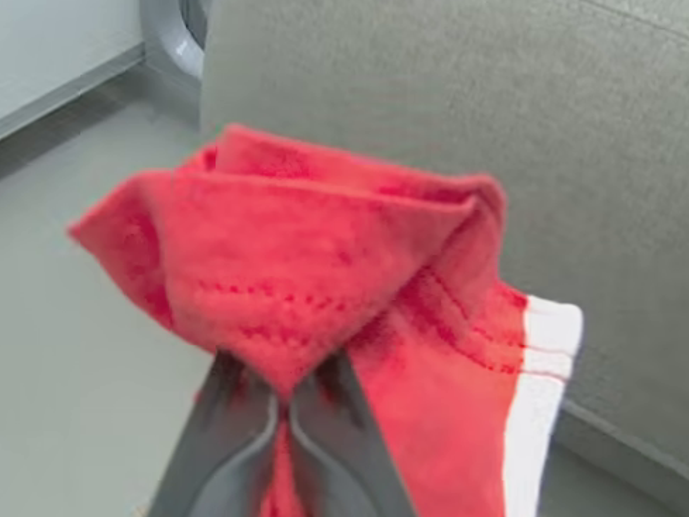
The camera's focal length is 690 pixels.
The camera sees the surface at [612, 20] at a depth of 0.327 m.
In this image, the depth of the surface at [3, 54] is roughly 0.571 m.
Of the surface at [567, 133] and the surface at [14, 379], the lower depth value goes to the surface at [567, 133].
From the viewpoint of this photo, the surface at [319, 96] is 0.394 m away.
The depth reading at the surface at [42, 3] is 0.582 m.
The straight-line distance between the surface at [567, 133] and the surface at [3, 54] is 0.478 m.
